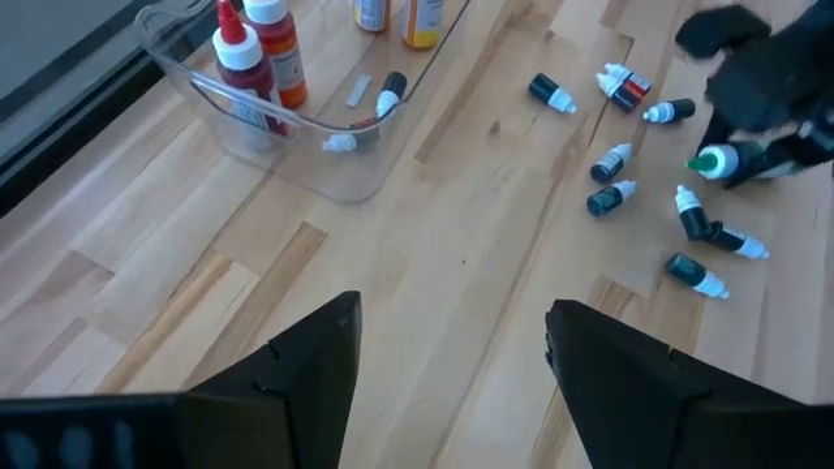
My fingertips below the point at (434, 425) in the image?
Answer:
No.
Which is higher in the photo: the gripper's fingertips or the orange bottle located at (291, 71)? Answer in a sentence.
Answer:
The orange bottle located at (291, 71) is higher in the photo.
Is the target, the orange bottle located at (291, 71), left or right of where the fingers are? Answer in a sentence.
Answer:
The answer is left.
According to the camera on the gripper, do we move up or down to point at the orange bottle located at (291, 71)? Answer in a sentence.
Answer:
Camera frame says up.
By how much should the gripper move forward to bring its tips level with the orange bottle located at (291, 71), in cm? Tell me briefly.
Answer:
25.5 centimeters along the approach axis.
